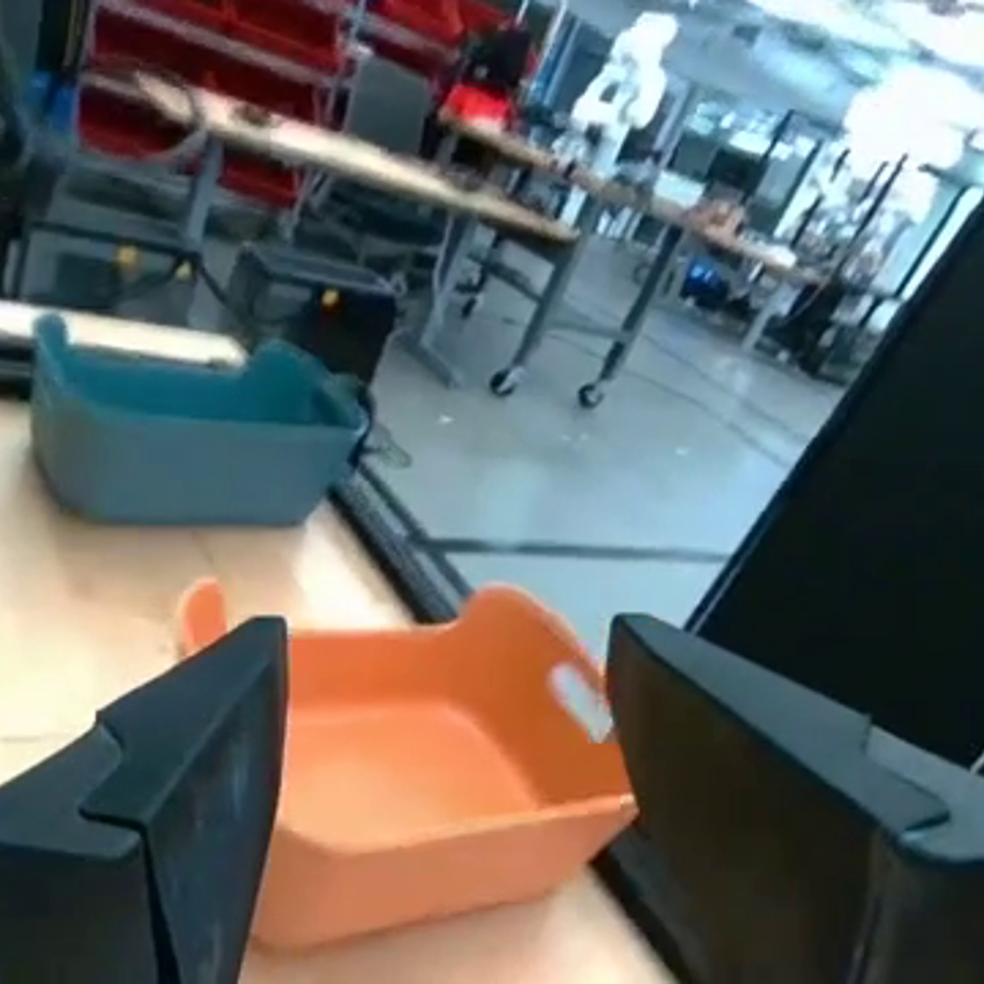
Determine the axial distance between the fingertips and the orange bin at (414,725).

roughly 11.5 inches

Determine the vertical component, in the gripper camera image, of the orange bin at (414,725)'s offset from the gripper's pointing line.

down 8.5 inches

